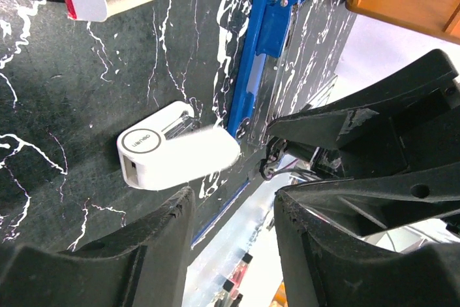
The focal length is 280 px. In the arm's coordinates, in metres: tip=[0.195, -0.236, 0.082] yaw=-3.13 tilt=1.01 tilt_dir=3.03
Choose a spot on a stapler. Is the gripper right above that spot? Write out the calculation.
Stapler: at (172, 153)
Going straight down, the gripper lands at: (182, 164)
Offset right in the picture ≈ 0.001 m
Offset up in the picture ≈ 0.004 m
Picture right, in the arm's axes = (cos(yaw), sin(yaw)) = (cos(-3.13), sin(-3.13)) = (-1.000, -0.012)
Picture up, in the arm's axes = (-sin(yaw), cos(yaw)) = (0.012, -1.000)
Move = offset right * picture right + offset up * picture up = 0.001 * (-1.000, -0.012) + 0.004 * (0.012, -1.000) = (-0.001, -0.004) m
Target = tip + move = (0.195, -0.236) + (-0.001, -0.004) = (0.194, -0.240) m
Distance to move = sqrt((-0.001)^2 + (-0.004)^2) = 0.004 m
Lined up (within 0.02 m)? 0.004 < 0.02, so yes
